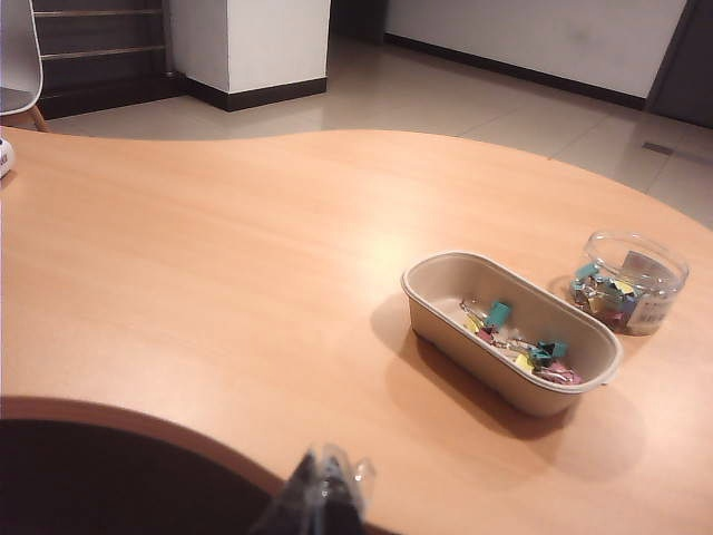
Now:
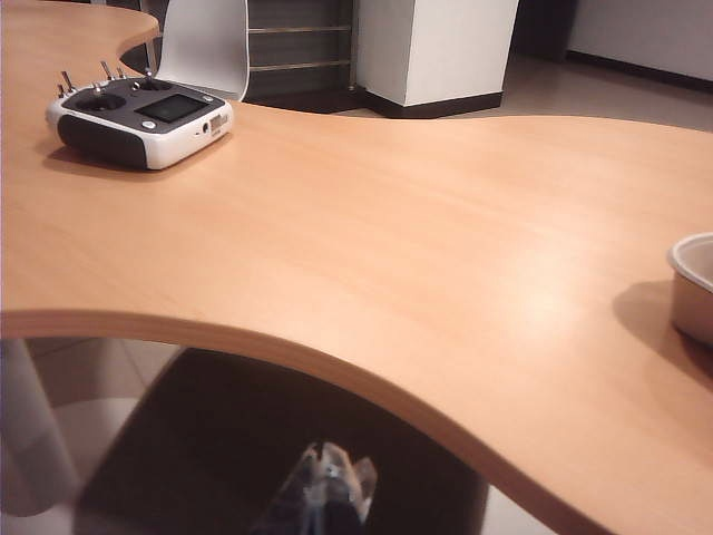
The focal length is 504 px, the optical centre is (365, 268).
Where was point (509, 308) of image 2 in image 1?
[288, 334]
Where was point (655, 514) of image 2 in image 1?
[377, 488]
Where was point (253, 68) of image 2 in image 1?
[48, 56]
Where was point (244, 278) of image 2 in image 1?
[34, 342]
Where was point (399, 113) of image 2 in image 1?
[224, 100]
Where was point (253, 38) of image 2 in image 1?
[45, 22]
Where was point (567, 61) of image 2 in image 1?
[386, 43]
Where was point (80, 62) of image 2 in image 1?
out of view
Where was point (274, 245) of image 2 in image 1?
[65, 302]
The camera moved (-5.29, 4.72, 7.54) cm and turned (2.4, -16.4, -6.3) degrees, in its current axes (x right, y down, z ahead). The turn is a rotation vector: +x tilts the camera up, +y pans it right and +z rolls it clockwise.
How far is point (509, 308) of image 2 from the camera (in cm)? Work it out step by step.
Same point in image 1: (288, 334)
Lens distortion: small
Corrected for the turn = (288, 334) rotated by (-2.4, 16.4, 6.3) degrees = (425, 354)
Parallax in x = 425 - 509 = -84 px
Pixels from centre = 425 - 365 = 60 px
Depth = (focal length * move right - pixels from centre * move ahead) / parallax = (504 * (-5.29) - 60 * 7.54) / (-84) = (-2666.16 - 452.4) / (-84) = -3118.56 / (-84) = 37.1 cm
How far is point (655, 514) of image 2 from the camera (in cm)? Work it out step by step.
Same point in image 1: (377, 488)
Lens distortion: small
Corrected for the turn = (377, 488) rotated by (-2.4, 16.4, 6.3) degrees = (500, 532)
Parallax in x = 500 - 655 = -155 px
Pixels from centre = 500 - 365 = 135 px
Depth = (focal length * move right - pixels from centre * move ahead) / parallax = (504 * (-5.29) - 135 * 7.54) / (-155) = (-2666.16 - 1017.9) / (-155) = -3684.06 / (-155) = 23.8 cm
